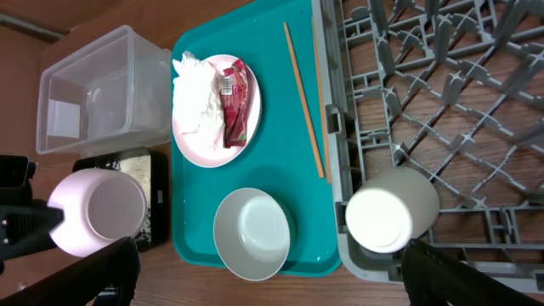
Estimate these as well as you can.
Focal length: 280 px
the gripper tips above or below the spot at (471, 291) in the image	above
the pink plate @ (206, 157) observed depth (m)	0.47
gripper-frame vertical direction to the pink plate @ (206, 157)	down
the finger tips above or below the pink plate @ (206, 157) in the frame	below
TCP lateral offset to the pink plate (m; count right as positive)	-0.11
